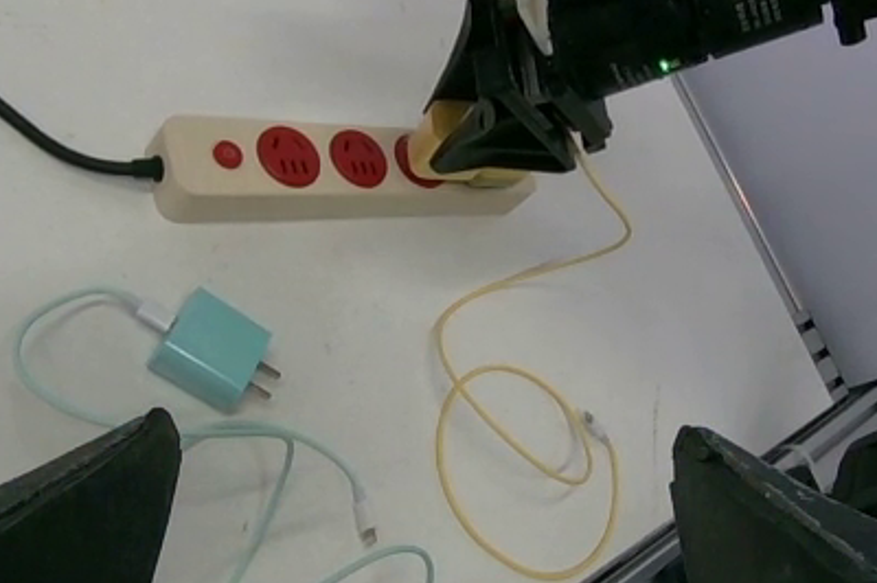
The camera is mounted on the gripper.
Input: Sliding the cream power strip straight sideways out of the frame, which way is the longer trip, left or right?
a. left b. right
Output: b.
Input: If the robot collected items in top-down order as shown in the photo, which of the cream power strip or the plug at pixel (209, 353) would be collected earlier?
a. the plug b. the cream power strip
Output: b.
